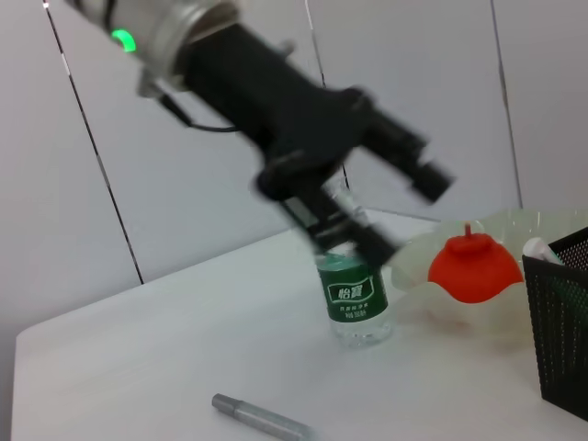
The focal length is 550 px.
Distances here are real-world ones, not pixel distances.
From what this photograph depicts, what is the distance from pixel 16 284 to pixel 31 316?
0.06 meters

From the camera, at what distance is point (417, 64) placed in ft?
2.56

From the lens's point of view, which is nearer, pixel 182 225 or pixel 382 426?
pixel 382 426

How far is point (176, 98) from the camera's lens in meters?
0.90

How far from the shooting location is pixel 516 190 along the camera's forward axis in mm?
696

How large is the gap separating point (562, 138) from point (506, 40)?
0.13m

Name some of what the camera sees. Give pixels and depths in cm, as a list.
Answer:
- fruit plate (432, 249): 61.5 cm

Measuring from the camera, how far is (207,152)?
3.084 ft

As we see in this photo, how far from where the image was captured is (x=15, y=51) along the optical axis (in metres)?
0.80

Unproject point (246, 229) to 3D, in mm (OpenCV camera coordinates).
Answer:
(-95, 13, 990)

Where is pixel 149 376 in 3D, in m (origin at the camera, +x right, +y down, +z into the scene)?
(-0.157, 0.161, 0.586)

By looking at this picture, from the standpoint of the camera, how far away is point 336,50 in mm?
949

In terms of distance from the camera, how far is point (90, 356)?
0.67 m

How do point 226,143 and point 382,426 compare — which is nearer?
point 382,426

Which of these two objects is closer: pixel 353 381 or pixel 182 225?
pixel 353 381

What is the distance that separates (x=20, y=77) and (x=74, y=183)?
0.545 ft

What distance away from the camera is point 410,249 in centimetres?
60.3

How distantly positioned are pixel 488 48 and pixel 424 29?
11.4 centimetres
